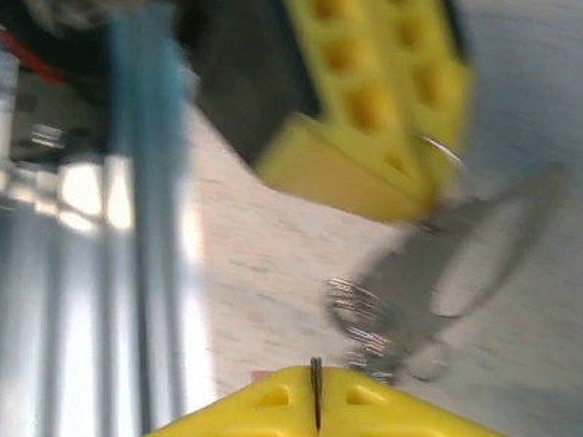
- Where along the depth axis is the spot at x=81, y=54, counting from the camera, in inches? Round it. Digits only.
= 15
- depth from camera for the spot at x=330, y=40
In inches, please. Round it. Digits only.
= 5
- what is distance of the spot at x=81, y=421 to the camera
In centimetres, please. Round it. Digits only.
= 29
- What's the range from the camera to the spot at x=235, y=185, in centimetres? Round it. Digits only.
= 34
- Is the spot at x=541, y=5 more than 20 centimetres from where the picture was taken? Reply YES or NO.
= YES.
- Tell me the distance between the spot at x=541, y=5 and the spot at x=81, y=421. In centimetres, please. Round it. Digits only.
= 37
